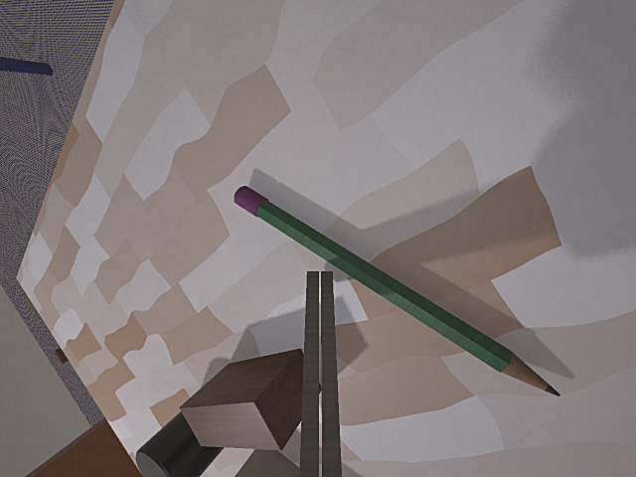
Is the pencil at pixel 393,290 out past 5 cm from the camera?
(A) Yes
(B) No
(A) Yes
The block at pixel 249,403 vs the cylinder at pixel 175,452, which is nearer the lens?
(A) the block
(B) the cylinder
(A) the block
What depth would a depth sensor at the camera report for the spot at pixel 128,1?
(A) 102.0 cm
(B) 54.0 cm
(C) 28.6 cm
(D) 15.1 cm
(D) 15.1 cm
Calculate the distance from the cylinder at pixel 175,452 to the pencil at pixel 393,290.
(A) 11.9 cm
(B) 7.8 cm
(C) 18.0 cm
(C) 18.0 cm
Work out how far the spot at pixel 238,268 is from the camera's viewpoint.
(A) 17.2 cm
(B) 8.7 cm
(A) 17.2 cm
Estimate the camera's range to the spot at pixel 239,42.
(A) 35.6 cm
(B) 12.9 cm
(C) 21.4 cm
(B) 12.9 cm
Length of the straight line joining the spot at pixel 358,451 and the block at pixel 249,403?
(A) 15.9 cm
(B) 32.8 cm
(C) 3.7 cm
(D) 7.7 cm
(D) 7.7 cm
